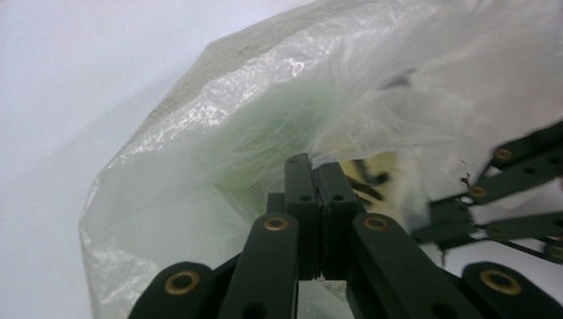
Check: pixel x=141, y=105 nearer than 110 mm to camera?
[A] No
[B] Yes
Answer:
A
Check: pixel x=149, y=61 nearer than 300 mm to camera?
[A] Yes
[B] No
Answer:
A
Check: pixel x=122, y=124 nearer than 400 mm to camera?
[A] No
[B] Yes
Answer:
B
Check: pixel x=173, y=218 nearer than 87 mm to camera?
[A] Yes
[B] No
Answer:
B
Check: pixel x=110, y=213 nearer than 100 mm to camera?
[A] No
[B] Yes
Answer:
A
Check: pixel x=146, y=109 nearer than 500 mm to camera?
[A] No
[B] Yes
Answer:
B
